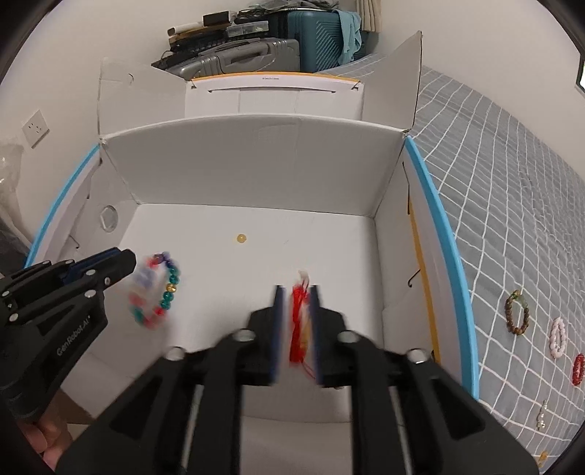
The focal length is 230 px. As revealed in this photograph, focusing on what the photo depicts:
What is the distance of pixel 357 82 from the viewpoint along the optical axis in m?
0.33

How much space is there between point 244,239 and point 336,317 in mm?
170

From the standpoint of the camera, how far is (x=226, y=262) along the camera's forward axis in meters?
0.22

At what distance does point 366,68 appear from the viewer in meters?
0.66

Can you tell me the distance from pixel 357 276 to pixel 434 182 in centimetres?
23.6

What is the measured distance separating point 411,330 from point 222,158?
22.2cm

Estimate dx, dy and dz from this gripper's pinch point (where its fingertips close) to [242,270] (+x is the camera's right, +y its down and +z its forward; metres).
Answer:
(-0.057, -0.004, 0.089)

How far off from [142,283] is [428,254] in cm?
27.1

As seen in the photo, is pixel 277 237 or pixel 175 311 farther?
pixel 277 237

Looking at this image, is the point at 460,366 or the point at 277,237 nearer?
the point at 460,366

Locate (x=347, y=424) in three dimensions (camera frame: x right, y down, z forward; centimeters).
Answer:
(4.1, 16.0, 13.9)

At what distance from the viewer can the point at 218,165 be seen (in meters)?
0.21

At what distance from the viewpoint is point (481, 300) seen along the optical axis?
197mm

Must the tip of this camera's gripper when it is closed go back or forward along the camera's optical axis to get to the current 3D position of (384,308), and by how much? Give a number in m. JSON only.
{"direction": "forward", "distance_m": 0.063}

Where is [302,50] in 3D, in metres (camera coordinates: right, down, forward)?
(0.013, -0.648, 0.580)

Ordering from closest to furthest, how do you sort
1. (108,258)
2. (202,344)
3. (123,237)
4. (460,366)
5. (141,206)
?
1. (460,366)
2. (108,258)
3. (202,344)
4. (123,237)
5. (141,206)

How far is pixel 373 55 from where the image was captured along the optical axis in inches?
28.79

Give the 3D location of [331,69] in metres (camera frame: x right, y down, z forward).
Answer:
(0.116, -0.600, 0.632)

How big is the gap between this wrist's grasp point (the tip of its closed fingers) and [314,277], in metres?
0.09

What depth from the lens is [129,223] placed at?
24.8 centimetres

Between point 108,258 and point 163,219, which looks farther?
point 163,219

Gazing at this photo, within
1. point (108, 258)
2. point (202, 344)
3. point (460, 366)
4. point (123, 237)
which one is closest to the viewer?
point (460, 366)

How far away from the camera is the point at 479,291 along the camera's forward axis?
203 mm

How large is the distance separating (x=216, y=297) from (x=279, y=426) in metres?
0.14

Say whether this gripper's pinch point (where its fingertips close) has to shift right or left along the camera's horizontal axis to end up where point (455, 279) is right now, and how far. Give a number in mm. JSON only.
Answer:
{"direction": "right", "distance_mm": 81}

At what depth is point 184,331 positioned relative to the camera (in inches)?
7.12

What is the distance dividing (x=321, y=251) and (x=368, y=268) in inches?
2.01
